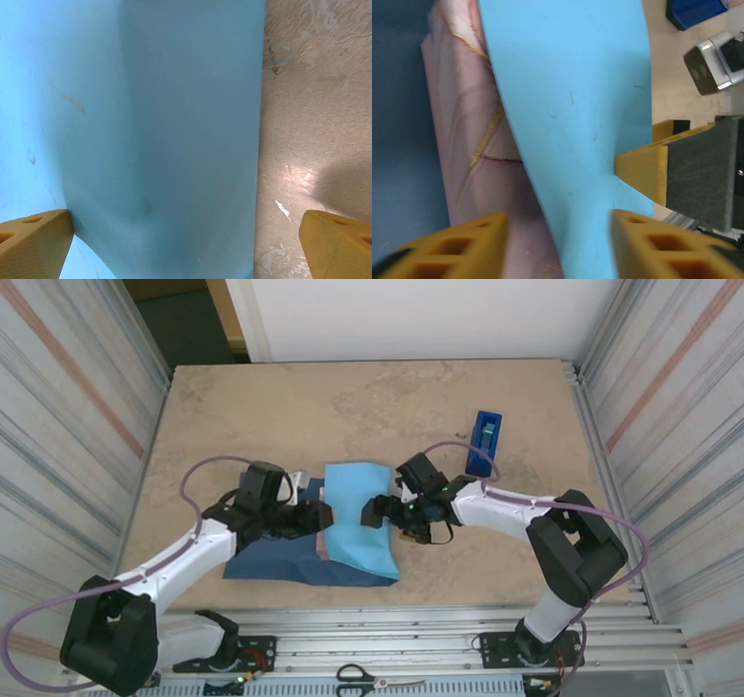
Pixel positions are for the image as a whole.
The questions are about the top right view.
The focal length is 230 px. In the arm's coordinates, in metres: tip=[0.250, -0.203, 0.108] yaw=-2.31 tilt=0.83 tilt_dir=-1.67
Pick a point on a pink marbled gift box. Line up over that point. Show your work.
Pink marbled gift box: pixel (470, 133)
Where the gripper would land: (526, 207)
Gap right in the picture ≈ -0.026 m
Gap up in the picture ≈ 0.036 m
Picture right, in the arm's axes = (cos(yaw), sin(yaw)) = (cos(-2.31), sin(-2.31)) = (-0.674, -0.739)
Picture up, in the arm's axes = (-sin(yaw), cos(yaw)) = (0.739, -0.674)
Move = gap right × picture right + gap up × picture up = -0.026 × (-0.674, -0.739) + 0.036 × (0.739, -0.674) = (0.044, -0.005) m
Target = tip + move = (0.250, -0.203) + (0.044, -0.005) = (0.294, -0.208) m
Distance to move = √(0.044² + (-0.005)²) = 0.044 m
Lined up to begin with (within 0.02 m)? 0.044 ≥ 0.02, so no
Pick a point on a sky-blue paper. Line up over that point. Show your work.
Sky-blue paper: pixel (569, 98)
Where the gripper would land: (526, 207)
Gap right in the picture ≈ 0.027 m
Gap up in the picture ≈ 0.056 m
Picture right, in the arm's axes = (cos(yaw), sin(yaw)) = (cos(-2.31), sin(-2.31)) = (-0.674, -0.739)
Picture up, in the arm's axes = (-sin(yaw), cos(yaw)) = (0.739, -0.674)
Move = gap right × picture right + gap up × picture up = 0.027 × (-0.674, -0.739) + 0.056 × (0.739, -0.674) = (0.023, -0.058) m
Target = tip + move = (0.250, -0.203) + (0.023, -0.058) = (0.273, -0.261) m
Distance to move = √(0.023² + (-0.058)²) = 0.062 m
Lined up to begin with (within 0.02 m)? 0.062 ≥ 0.02, so no
